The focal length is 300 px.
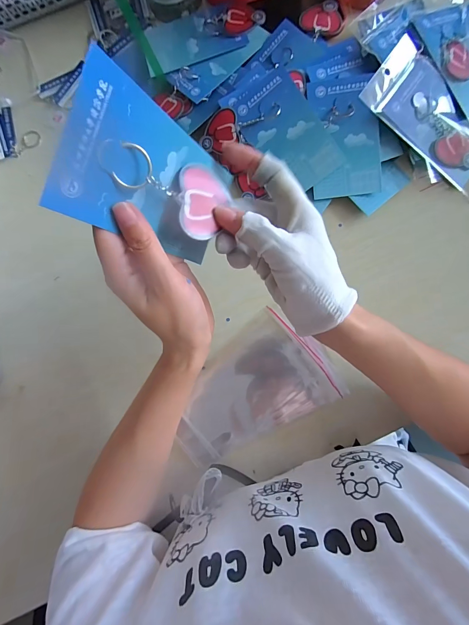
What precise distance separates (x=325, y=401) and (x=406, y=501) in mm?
154

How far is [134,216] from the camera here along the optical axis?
0.615ft

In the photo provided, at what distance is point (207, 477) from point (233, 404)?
0.10 meters

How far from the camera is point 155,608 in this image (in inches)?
8.16

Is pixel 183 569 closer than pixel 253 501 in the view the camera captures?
Yes

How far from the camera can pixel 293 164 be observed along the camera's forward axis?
363mm

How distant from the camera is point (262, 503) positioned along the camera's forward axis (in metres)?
0.25

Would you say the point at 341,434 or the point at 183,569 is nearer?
the point at 183,569

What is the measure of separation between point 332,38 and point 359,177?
203 millimetres

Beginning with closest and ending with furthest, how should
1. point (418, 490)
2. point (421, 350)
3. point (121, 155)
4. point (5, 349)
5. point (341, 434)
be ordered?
point (121, 155)
point (418, 490)
point (421, 350)
point (341, 434)
point (5, 349)

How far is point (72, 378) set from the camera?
0.37 metres

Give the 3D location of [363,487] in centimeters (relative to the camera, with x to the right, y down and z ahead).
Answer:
(9.6, 13.1, 22.4)

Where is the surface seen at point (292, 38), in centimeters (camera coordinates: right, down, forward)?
(7.3, -34.5, 38.0)

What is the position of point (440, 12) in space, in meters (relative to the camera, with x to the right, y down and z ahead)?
(0.260, -0.379, 0.380)

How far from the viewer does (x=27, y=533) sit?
0.36 m

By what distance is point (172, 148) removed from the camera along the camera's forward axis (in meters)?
0.20

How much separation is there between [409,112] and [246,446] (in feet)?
1.43

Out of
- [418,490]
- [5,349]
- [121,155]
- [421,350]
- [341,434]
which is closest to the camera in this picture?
[121,155]

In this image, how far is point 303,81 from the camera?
36.4 centimetres

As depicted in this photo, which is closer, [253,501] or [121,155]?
[121,155]

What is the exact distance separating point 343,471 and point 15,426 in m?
0.38

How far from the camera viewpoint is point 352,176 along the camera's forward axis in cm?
36.2

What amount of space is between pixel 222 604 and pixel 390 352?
0.673ft
